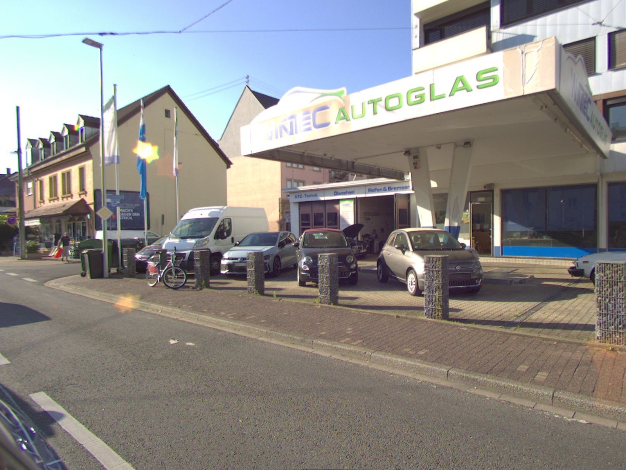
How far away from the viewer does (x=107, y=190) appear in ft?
94.4

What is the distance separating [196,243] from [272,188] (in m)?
28.9

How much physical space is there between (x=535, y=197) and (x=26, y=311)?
16.7 metres

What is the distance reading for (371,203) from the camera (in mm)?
23829

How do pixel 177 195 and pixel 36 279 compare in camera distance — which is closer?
pixel 36 279

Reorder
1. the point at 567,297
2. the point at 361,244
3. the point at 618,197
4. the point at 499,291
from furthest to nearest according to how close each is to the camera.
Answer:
the point at 361,244 → the point at 618,197 → the point at 499,291 → the point at 567,297

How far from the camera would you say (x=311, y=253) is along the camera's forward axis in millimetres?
10327

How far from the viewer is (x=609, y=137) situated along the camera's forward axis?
42.4 feet

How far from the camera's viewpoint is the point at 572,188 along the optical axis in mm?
14368

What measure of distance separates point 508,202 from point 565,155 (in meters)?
2.76

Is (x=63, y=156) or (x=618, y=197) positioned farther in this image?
(x=63, y=156)

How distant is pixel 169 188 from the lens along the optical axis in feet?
106

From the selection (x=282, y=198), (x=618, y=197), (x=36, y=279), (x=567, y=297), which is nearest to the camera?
(x=567, y=297)

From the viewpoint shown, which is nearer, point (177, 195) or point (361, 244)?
point (361, 244)

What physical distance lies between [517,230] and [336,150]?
28.7 feet

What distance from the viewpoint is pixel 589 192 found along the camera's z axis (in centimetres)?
1399

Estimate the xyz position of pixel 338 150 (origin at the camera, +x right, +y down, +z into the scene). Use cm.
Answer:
(82, -262, 1241)

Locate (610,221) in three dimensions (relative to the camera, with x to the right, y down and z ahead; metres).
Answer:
(10.68, -0.48, 13.49)

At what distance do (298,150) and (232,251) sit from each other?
3.76 metres

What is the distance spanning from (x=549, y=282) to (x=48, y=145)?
4102 centimetres

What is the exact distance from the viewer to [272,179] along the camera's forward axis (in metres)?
42.0

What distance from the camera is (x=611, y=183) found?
531 inches

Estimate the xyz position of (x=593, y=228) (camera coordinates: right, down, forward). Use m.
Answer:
(10.37, -0.22, 13.93)
